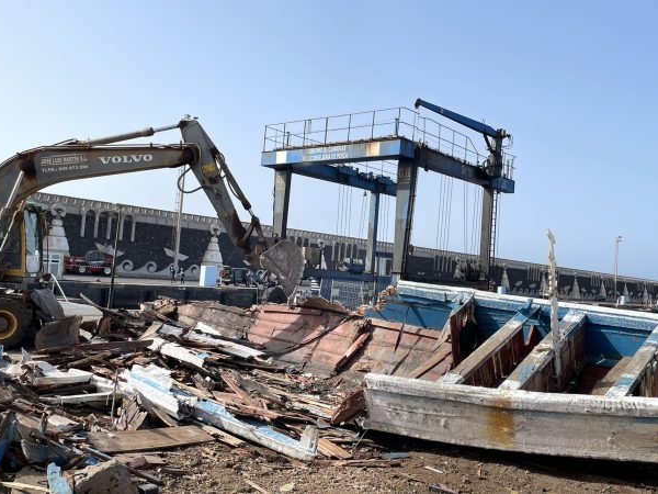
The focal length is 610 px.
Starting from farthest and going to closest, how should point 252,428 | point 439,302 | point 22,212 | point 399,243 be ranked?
point 399,243 → point 22,212 → point 439,302 → point 252,428

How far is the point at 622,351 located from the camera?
300 inches

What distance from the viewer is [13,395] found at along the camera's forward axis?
21.6 feet

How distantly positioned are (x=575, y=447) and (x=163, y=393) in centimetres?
447

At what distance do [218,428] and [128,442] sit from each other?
1.03 m

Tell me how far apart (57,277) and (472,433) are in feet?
74.2

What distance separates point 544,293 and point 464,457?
40.2 metres

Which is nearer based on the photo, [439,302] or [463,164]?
[439,302]

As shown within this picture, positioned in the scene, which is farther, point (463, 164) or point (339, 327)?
point (463, 164)

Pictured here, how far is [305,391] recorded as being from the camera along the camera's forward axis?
8.69m

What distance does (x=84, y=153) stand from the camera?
1217 centimetres

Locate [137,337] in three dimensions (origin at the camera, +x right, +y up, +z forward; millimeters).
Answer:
(-3518, -1667, 11353)

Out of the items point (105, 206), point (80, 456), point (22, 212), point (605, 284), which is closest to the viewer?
point (80, 456)

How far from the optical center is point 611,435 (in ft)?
17.9

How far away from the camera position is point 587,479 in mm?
5733

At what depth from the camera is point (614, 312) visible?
780cm

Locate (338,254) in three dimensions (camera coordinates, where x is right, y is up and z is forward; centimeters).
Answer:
(76, -56, 4801)

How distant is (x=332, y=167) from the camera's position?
2589cm

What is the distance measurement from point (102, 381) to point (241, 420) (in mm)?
2115

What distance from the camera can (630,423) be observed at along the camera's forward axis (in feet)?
17.7

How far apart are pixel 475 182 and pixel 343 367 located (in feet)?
55.0

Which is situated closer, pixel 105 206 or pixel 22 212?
pixel 22 212

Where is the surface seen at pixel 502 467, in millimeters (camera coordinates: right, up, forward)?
(1727, -2183, 5957)
